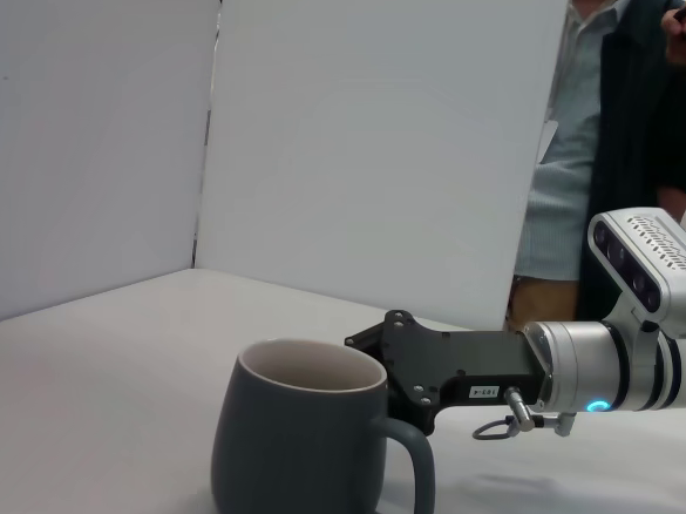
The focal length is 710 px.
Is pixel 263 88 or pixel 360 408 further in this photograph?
pixel 263 88

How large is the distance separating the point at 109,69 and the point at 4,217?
7.28 inches

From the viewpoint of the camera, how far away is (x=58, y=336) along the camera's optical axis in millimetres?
630

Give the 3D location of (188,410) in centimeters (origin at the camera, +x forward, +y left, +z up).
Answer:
(51.7, 11.2, -11.1)

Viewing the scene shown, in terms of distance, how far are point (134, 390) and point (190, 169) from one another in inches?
16.46

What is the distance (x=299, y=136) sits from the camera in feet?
2.909

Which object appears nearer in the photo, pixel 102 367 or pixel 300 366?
pixel 300 366

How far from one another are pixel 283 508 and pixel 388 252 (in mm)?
553

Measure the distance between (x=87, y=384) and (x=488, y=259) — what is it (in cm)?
48.1

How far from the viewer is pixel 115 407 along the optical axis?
0.505m

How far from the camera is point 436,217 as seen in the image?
0.851 metres

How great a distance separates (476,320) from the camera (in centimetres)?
85.8

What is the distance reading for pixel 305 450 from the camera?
1.119 ft

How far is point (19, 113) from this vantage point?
61.5 centimetres

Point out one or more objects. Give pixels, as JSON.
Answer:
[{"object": "person", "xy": [630, 121]}]

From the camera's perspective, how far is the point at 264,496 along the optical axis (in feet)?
1.134

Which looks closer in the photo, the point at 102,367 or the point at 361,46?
the point at 102,367

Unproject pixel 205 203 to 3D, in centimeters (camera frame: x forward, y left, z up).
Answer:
(94.2, 18.1, 7.1)
